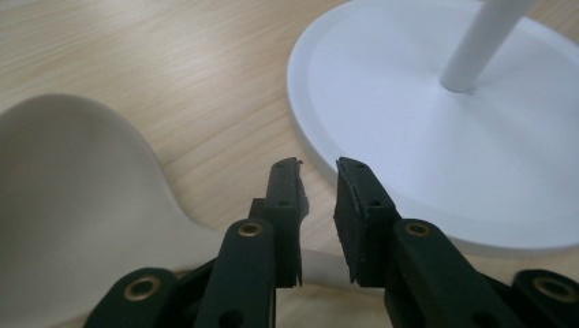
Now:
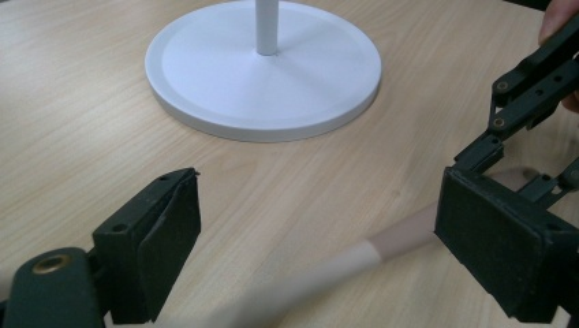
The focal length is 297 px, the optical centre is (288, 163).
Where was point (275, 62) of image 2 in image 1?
[463, 103]
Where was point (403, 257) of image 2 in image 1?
out of view
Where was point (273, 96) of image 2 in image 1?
[470, 170]
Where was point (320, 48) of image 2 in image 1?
[534, 89]
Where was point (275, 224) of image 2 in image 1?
out of view
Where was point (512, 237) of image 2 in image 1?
on the gripper
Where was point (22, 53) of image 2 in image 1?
[145, 37]
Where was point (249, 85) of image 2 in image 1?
[432, 142]
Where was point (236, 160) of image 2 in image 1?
hidden
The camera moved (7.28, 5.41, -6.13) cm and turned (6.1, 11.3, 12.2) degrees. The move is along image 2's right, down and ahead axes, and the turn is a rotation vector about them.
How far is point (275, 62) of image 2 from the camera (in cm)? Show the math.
In image 1: (463, 103)
Lens distortion: small
Corrected for the turn = (463, 103) rotated by (-6.1, -11.3, -12.2) degrees = (378, 113)
Disparity in x = 378 - 275 = 103 px
Pixels from centre = 378 - 288 = 90 px
Depth = (focal length * move right - pixels from centre * move ahead) / disparity = (297 * 7.28 - 90 * (-6.13)) / 103 = (2162.16 - (-551.7)) / 103 = 2713.86 / 103 = 26.3 cm
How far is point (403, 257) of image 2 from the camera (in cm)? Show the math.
In image 1: out of view, so can't triangulate
Depth ≈ 16.0 cm
